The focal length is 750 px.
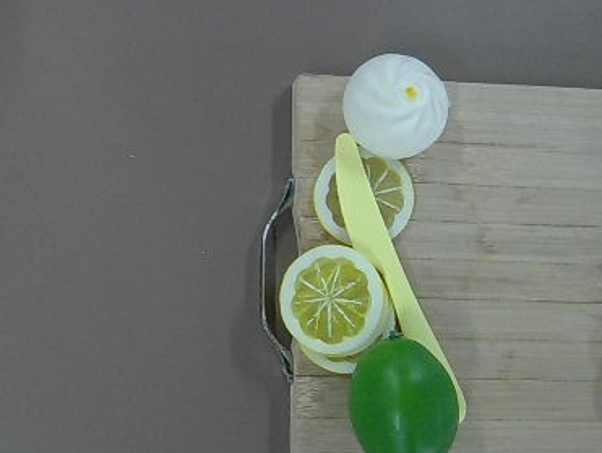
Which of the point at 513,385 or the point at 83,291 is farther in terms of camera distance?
the point at 513,385

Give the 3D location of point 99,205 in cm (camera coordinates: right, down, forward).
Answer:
(-11.5, -1.2, 42.5)

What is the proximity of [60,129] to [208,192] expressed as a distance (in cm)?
9.3

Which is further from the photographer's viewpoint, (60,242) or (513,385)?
(513,385)

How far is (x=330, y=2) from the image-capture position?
0.47 metres

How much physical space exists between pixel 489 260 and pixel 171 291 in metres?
0.19

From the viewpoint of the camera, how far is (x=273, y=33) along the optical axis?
457mm

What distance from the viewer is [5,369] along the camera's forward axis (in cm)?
40.4

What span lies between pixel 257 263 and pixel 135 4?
17.2 centimetres

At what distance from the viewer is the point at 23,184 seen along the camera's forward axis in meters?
0.42

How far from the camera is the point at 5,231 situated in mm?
412

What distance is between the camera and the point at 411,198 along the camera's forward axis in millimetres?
445

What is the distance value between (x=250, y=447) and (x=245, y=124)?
0.608ft

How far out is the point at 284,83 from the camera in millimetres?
455

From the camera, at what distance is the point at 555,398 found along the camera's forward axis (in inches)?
17.90

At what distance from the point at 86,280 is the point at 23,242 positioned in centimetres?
4.1

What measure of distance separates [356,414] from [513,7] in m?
0.28

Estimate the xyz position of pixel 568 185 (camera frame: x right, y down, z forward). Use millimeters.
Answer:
(160, -25, 471)

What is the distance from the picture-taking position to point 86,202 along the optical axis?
423 mm

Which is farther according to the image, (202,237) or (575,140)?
(575,140)

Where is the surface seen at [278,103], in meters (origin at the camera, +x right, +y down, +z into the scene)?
(-0.014, -0.074, 0.453)

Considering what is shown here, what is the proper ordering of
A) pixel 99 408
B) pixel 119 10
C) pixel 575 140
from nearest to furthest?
pixel 99 408
pixel 119 10
pixel 575 140

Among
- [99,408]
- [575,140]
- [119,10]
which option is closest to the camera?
[99,408]
